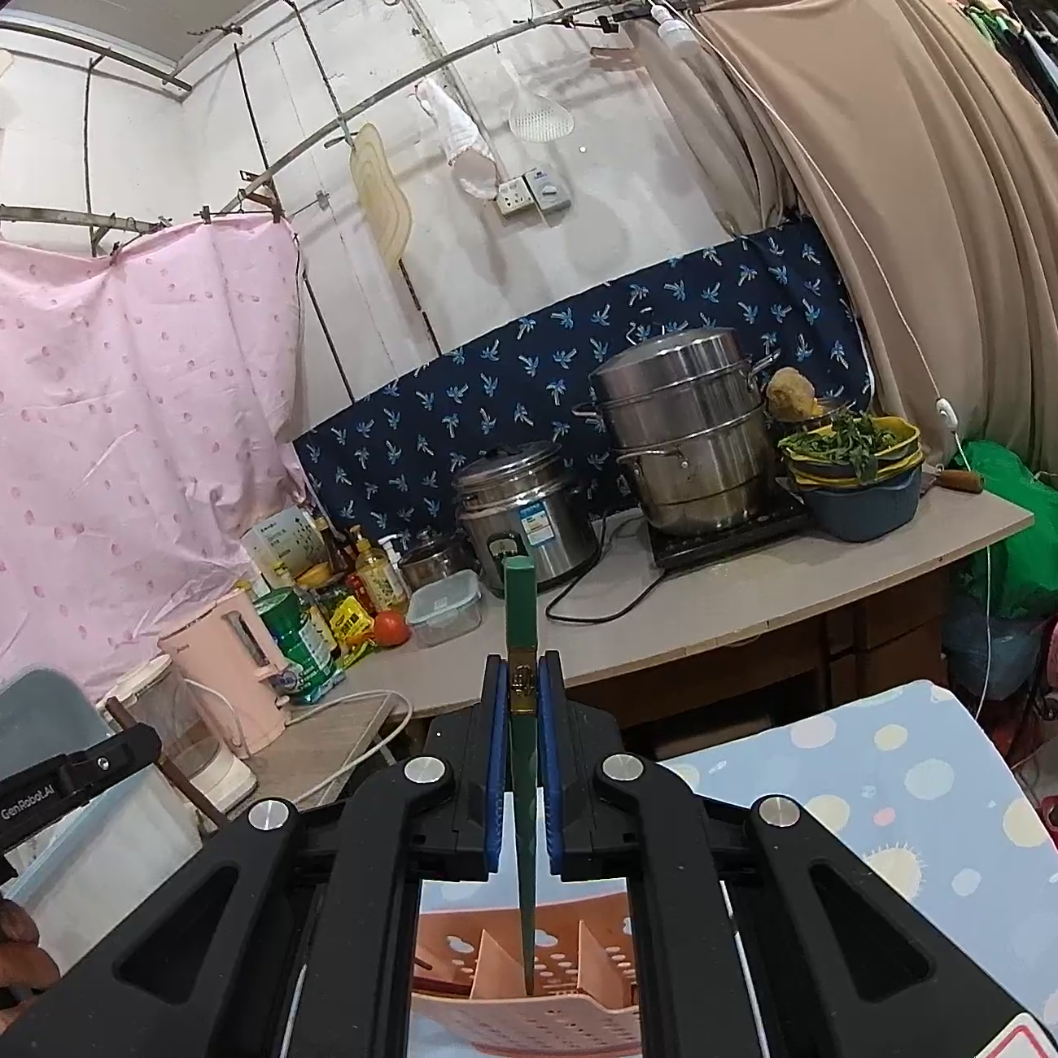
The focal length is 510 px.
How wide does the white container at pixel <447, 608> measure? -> roughly 5.7 inches
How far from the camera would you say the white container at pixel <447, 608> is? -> roughly 35.9 inches
